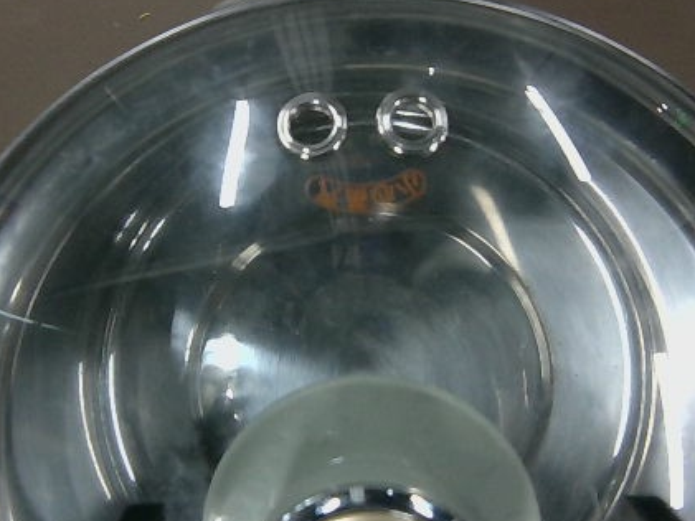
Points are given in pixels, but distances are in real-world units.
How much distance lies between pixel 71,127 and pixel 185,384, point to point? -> About 11.3cm.
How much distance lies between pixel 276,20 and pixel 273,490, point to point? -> About 11.1cm.
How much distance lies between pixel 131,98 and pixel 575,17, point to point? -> About 19.4cm.
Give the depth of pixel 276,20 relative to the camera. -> About 18.5cm.
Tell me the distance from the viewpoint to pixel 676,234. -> About 20.3cm.
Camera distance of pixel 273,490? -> About 14.0cm.
